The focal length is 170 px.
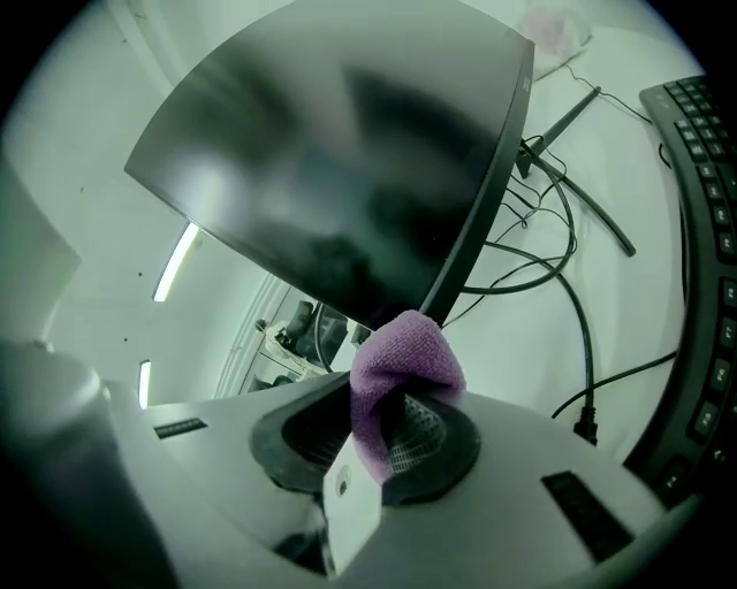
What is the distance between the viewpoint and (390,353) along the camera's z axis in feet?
0.26

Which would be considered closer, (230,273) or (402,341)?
(402,341)

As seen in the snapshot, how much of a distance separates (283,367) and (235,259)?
8.115 feet

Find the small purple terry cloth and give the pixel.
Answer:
(403, 369)

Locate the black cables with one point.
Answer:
[536,283]

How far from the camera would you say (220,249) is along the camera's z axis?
8.883 feet

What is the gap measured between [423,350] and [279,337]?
8.014 feet

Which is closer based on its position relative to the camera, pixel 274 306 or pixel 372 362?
pixel 372 362

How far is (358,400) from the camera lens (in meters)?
0.09

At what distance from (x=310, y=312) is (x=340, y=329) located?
30.6 centimetres

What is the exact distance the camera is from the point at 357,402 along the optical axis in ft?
0.28

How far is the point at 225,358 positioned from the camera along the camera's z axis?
2.79 metres

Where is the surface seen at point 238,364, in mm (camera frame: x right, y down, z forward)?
(-2578, 1474, 2912)

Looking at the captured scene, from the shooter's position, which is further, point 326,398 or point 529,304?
point 529,304

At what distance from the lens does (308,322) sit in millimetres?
1490

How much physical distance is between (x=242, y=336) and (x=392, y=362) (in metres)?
3.59

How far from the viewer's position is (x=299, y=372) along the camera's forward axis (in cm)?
353.5

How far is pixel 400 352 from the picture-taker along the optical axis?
0.08 m

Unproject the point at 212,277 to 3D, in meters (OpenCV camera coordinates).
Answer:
(-2.997, -0.266, 2.736)
